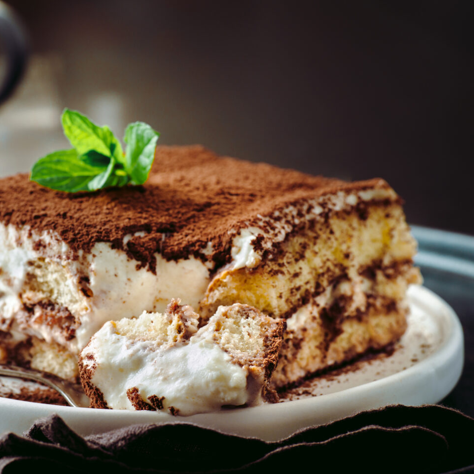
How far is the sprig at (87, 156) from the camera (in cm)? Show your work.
Endpoints: (32, 167), (151, 166)
True size ≈ 3.3 cm
Size in pixels = √((151 - 32)² + (167 - 166)²) = 119 px
Focal length ≈ 2050 px
Distance = focal length · true size / size in pixels = 2050 · 3.3 / 119 = 56.8 cm
